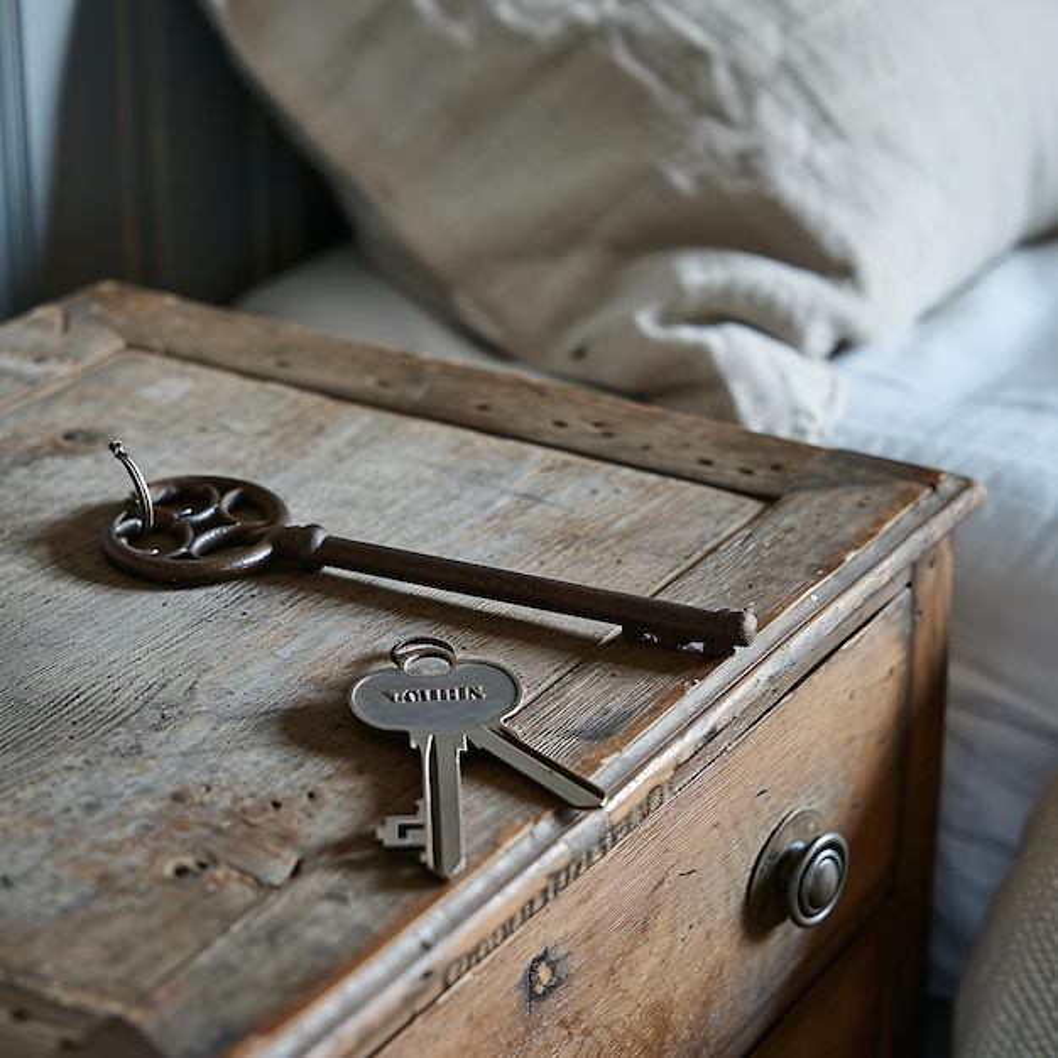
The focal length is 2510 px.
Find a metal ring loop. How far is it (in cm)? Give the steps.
Position in the image: (423, 651)
Edge pixels: (389, 653), (453, 649)
Size in the image = sqrt((453 - 389)^2 + (653 - 649)^2) = 64 px
Real size ≈ 1.4 cm
Depth = focal length * real size / size in the image = 2510 * 1.4 / 64 = 54.9 cm
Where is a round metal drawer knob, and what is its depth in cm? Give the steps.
Position in the image: (798, 874)
Edge pixels: (769, 927), (822, 820)
Size in the image = sqrt((822 - 769)^2 + (927 - 820)^2) = 119 px
Real size ≈ 2.8 cm
Depth = focal length * real size / size in the image = 2510 * 2.8 / 119 = 59.1 cm
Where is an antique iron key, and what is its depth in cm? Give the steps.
Position in the image: (261, 533)
Edge pixels: (119, 518), (752, 634)
Size in the image = sqrt((752 - 119)^2 + (634 - 518)^2) = 644 px
Real size ≈ 15.0 cm
Depth = focal length * real size / size in the image = 2510 * 15.0 / 644 = 58.5 cm
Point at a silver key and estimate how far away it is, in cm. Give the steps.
Position in the image: (445, 737)
Edge pixels: (404, 643), (465, 859)
Size in the image = sqrt((465 - 404)^2 + (859 - 643)^2) = 224 px
Real size ≈ 4.7 cm
Depth = focal length * real size / size in the image = 2510 * 4.7 / 224 = 52.7 cm
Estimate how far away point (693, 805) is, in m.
0.561
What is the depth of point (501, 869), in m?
0.495
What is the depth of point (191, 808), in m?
0.508
